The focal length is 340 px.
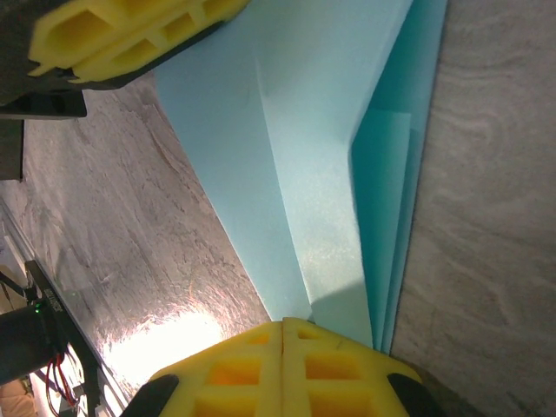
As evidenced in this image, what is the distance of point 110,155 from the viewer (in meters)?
0.169

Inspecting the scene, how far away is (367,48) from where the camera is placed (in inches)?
2.53

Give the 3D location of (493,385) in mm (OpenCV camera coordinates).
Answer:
(39, 32, 61)

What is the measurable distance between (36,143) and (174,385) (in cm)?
30.0

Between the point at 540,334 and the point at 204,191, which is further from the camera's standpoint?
the point at 204,191

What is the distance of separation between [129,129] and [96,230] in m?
0.088

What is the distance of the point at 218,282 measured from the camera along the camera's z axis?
0.391 ft

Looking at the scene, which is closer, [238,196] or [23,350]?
[238,196]

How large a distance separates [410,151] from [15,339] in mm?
376

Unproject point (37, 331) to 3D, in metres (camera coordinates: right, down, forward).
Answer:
(-0.225, 0.114, 0.313)

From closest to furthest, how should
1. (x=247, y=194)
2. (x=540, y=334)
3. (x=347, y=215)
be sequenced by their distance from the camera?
1. (x=540, y=334)
2. (x=347, y=215)
3. (x=247, y=194)

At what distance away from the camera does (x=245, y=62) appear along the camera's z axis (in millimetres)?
89

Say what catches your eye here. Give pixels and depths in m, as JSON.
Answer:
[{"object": "folded layers", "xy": [321, 130], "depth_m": 0.075}]

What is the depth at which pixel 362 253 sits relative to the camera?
7.4cm

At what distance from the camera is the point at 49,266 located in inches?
13.28

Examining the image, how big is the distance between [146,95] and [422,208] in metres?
0.113

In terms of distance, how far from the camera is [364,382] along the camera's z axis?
6.1 centimetres

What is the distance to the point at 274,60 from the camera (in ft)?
0.268
